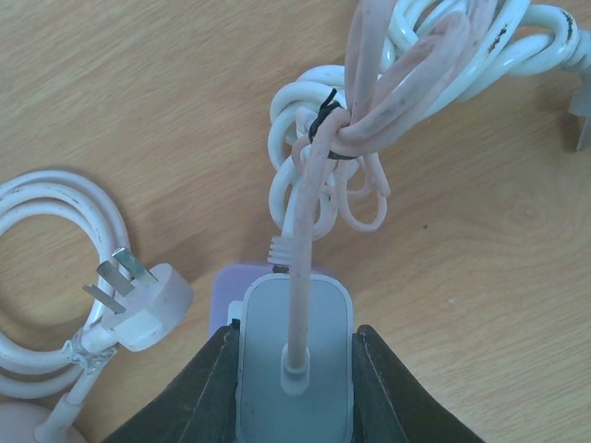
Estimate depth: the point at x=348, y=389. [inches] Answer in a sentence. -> In this image, the depth of the point at x=348, y=389 is roughly 3.2in.
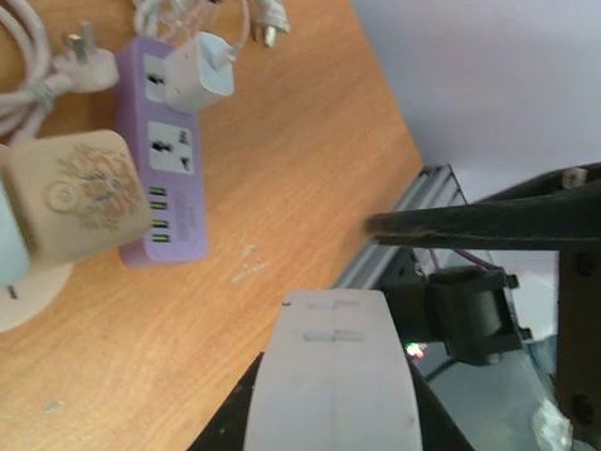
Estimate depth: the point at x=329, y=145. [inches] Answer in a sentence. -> In this image, the depth of the point at x=329, y=145 is roughly 21.0in.
